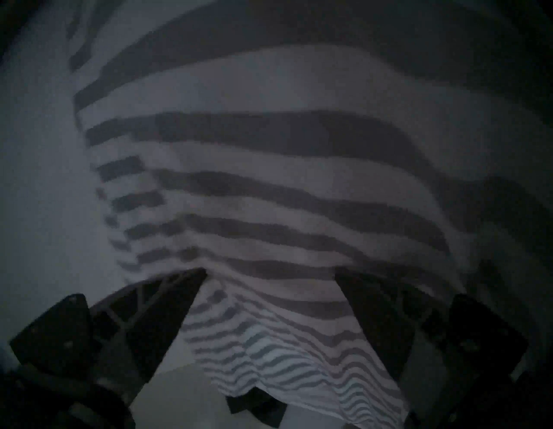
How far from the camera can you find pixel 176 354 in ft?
1.65

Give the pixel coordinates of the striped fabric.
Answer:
(269, 180)

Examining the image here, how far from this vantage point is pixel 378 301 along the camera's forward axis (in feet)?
0.25

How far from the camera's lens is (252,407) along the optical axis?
0.41m

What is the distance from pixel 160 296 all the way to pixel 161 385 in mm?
676

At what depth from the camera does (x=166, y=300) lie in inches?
3.07

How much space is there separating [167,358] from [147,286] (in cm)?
60.6

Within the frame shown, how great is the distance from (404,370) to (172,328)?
0.09 meters

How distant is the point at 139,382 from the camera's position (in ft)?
0.19

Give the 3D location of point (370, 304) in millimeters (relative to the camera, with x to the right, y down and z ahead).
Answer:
(39, 38, 80)

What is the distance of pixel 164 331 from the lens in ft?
0.25

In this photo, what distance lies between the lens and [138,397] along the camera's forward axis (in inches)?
18.04

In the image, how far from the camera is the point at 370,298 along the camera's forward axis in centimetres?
8.0

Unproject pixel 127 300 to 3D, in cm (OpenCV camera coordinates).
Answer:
(-5.3, 3.2, 6.9)
